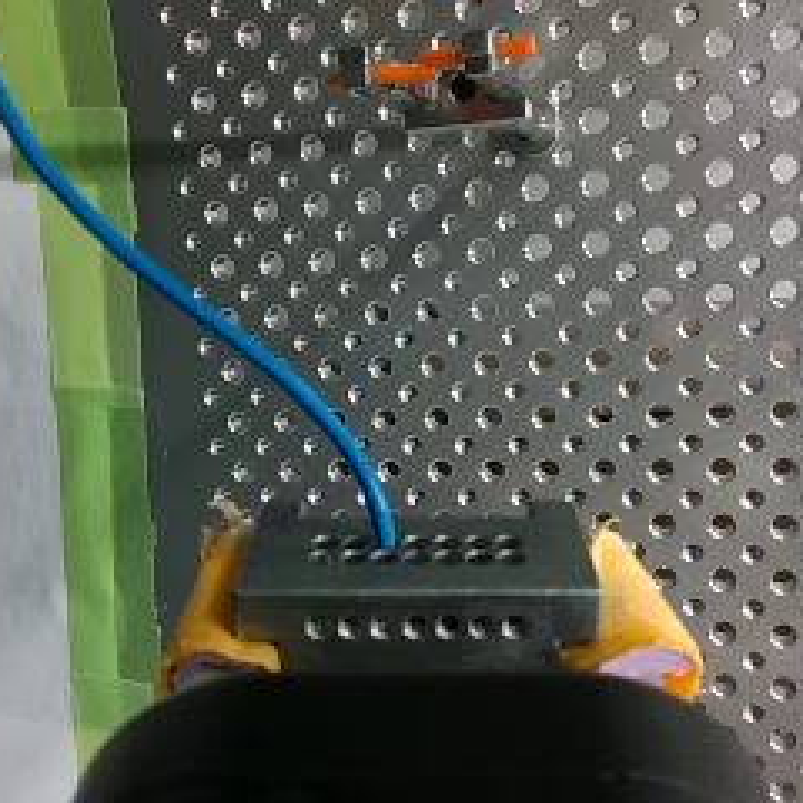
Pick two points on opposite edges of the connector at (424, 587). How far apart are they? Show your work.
Real size: about 3.9 cm
Opposite edges: (239, 587), (597, 587)
Apparent size = 597 - 239 = 358 px
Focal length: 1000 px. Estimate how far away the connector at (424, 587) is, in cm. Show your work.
Depth = focal length * real size / apparent size = 1000 * 3.9 / 358 = 10.9 cm
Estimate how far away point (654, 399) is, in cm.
35.2
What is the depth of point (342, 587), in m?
0.110
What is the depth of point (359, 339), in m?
0.378
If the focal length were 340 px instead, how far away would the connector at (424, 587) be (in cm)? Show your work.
Depth = focal length * real size / apparent size = 340 * 3.9 / 358 = 3.7 cm
